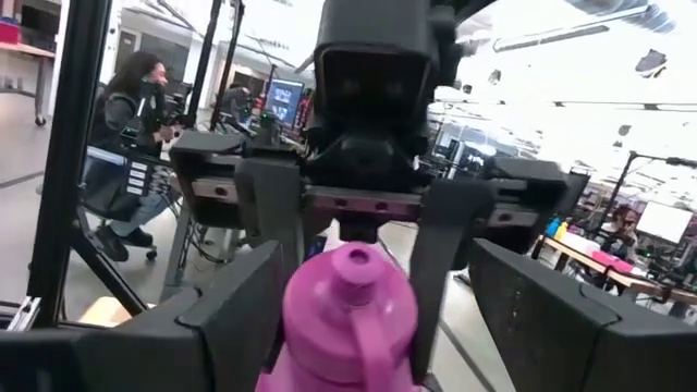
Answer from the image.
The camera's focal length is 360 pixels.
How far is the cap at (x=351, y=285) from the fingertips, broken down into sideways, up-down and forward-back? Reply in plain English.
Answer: I'd say 0.9 centimeters left, 0.8 centimeters down and 0.6 centimeters back.
